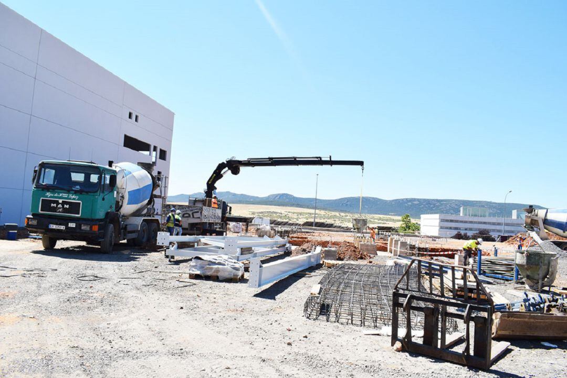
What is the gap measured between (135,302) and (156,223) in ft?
34.5

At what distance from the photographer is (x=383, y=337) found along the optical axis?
577 cm

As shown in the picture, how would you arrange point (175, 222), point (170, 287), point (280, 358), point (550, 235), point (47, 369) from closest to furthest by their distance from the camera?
1. point (47, 369)
2. point (280, 358)
3. point (170, 287)
4. point (175, 222)
5. point (550, 235)

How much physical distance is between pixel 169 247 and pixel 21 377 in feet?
28.7

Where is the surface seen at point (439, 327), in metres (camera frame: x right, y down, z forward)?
(2.56, 2.28, 6.67)

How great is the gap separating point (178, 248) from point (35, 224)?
173 inches

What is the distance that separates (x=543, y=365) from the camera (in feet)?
16.8

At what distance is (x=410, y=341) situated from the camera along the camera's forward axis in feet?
16.9

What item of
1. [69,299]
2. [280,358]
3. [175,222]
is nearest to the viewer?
[280,358]

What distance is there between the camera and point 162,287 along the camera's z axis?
8.48 meters

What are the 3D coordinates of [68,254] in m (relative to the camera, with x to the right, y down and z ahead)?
(-6.85, 2.07, 12.91)

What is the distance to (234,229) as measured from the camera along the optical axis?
31.8 metres

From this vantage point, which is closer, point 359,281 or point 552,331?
point 552,331

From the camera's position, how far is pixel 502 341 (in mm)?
6086

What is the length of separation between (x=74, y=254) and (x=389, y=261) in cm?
1062

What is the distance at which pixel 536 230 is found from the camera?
2262 cm

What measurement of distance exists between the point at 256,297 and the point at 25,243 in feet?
40.4

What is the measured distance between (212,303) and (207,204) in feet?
50.5

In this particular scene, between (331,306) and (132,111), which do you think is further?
(132,111)

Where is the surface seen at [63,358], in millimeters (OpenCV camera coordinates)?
(-2325, 1790, 4277)

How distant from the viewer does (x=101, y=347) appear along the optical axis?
4688mm

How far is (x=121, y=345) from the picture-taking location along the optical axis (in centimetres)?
479

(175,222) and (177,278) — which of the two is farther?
(175,222)
